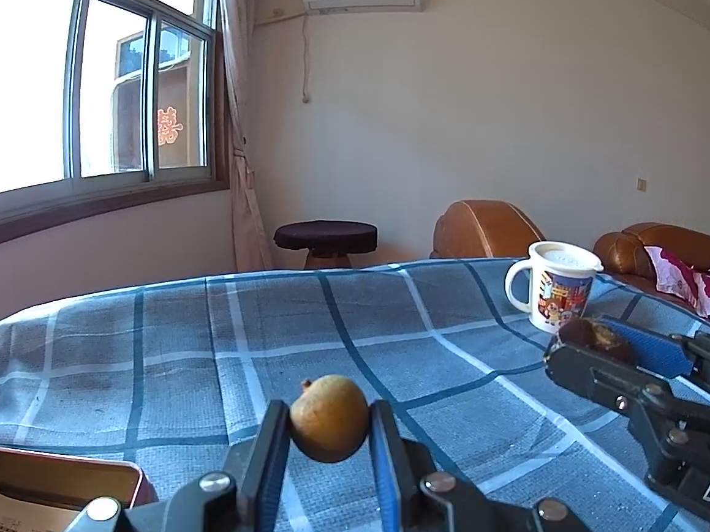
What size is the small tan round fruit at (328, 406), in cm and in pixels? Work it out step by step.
Physical span ≈ 2.7 cm
Edges: (325, 375), (334, 462)
Span in pixels = √((334 - 325)² + (462 - 375)²) = 87 px
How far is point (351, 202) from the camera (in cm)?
242.1
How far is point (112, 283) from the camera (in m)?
1.329
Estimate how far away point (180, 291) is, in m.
0.381
